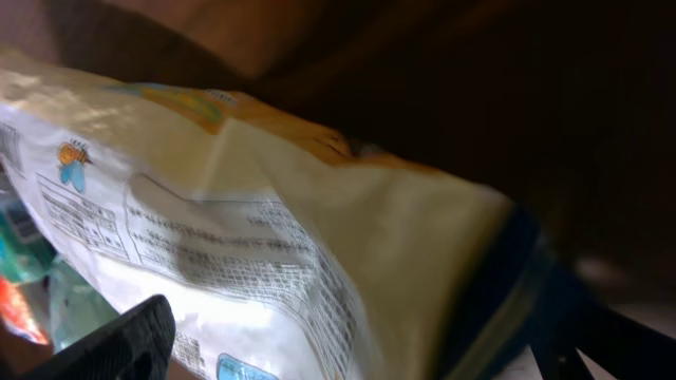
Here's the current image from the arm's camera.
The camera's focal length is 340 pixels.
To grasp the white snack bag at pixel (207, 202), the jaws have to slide left.
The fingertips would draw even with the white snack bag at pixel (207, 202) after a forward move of 1.0 cm.
